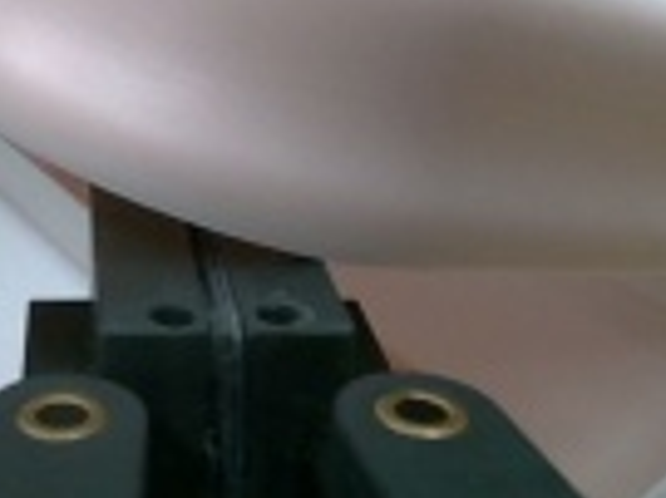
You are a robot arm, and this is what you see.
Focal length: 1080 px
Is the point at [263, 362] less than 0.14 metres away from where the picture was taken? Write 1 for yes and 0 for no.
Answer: 1
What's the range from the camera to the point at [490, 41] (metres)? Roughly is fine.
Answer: 0.08
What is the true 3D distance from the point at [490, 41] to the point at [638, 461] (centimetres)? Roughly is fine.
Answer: 12
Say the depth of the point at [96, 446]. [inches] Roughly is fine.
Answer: 3
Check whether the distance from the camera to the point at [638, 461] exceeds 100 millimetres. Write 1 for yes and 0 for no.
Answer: 1
